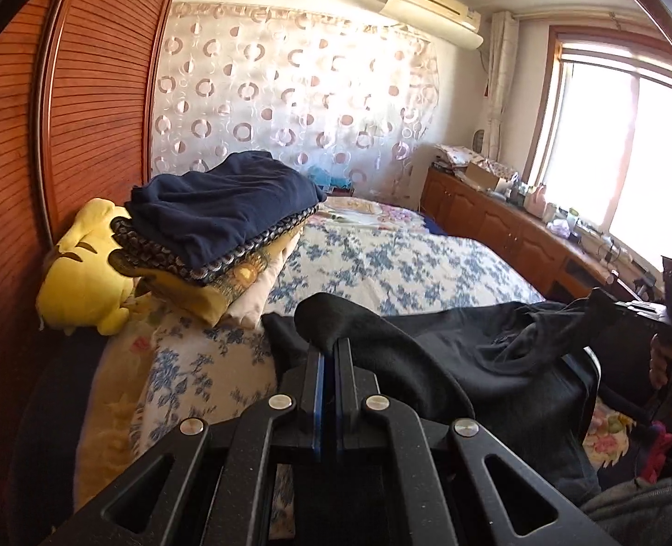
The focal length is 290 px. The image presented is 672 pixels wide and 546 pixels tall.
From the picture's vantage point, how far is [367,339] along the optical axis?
0.127m

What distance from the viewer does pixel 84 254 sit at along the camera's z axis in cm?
42.7

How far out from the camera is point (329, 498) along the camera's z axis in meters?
0.145

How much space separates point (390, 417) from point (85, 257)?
65.0cm

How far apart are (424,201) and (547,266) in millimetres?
1317

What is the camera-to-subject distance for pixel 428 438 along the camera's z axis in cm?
6.5

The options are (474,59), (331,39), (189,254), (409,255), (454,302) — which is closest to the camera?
(189,254)

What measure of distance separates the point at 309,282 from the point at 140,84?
1.067m

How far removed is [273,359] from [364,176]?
2.088 meters

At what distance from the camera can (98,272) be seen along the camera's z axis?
1.415ft

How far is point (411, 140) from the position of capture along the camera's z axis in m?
2.053

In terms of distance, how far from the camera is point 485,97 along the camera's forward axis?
1.855 meters

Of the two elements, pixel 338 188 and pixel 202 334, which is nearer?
pixel 202 334

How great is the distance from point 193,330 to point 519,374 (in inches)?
12.58

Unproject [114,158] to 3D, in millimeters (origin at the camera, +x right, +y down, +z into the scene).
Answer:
(-733, -385, 679)

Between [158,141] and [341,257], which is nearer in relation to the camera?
[341,257]

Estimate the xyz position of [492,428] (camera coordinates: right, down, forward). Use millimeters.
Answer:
(123, 120, 174)

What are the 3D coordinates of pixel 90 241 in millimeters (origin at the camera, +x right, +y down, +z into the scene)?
(-546, -73, 458)

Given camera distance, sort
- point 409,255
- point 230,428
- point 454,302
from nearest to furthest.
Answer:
1. point 230,428
2. point 454,302
3. point 409,255

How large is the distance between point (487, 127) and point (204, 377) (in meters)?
2.470

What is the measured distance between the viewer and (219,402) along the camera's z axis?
0.670ft

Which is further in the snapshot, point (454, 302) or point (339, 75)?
point (339, 75)

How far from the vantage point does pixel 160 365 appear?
0.706 feet
